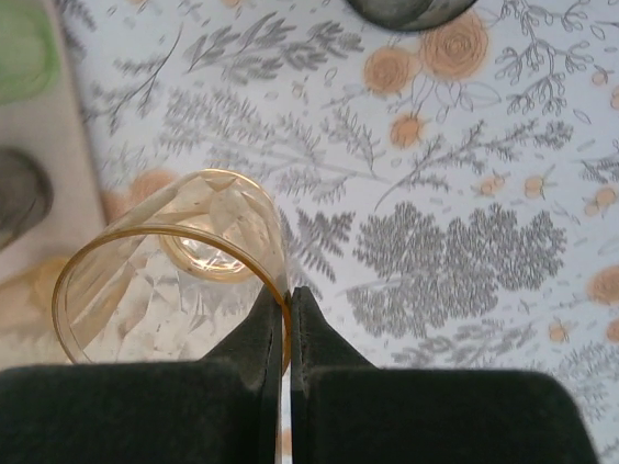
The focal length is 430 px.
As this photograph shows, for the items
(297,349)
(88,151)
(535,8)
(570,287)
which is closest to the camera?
(297,349)

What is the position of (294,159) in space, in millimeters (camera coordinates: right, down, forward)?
(-10, -48, 290)

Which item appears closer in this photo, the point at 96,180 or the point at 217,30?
the point at 217,30

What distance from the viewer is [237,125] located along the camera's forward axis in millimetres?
283

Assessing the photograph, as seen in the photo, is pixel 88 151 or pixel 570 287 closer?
pixel 88 151

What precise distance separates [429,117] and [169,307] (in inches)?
7.75

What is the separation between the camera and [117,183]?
30.0cm

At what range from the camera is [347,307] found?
326 mm

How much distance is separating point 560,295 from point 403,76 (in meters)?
0.19

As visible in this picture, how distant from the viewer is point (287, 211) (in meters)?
0.30

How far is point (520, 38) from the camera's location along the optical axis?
259 millimetres

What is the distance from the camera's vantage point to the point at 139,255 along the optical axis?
0.556ft

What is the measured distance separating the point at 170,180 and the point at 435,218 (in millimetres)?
185

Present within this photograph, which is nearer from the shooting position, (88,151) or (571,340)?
(88,151)

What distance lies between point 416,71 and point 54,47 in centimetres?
22.4

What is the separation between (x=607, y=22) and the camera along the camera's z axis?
0.26 meters

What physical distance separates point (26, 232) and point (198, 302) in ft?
0.58

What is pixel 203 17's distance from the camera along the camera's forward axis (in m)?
0.26

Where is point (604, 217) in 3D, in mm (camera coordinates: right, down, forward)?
(198, -10, 294)

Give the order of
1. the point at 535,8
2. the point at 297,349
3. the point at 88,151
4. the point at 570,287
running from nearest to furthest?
the point at 297,349 → the point at 535,8 → the point at 88,151 → the point at 570,287

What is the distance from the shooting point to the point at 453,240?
30.4cm

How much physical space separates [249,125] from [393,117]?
93 millimetres

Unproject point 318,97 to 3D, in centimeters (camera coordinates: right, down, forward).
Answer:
(0.6, -8.6, 27.5)
